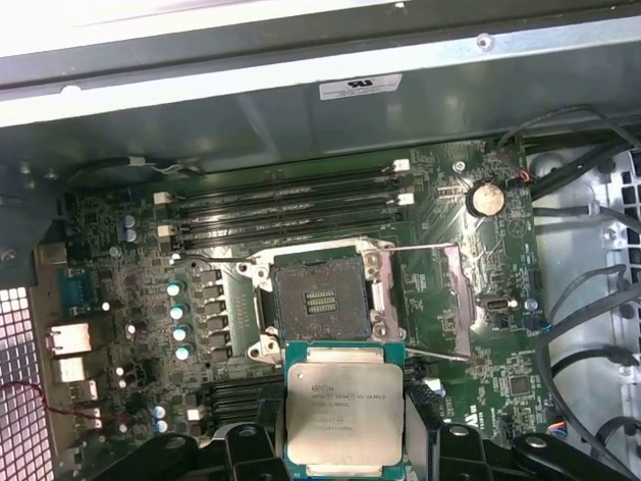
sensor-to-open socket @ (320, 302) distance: 26.0cm
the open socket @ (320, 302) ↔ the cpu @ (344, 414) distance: 12.0cm
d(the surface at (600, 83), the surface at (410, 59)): 12.2cm
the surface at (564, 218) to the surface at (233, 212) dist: 22.4cm
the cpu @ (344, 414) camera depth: 14.2cm
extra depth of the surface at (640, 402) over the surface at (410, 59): 15.8cm
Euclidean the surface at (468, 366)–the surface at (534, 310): 5.7cm
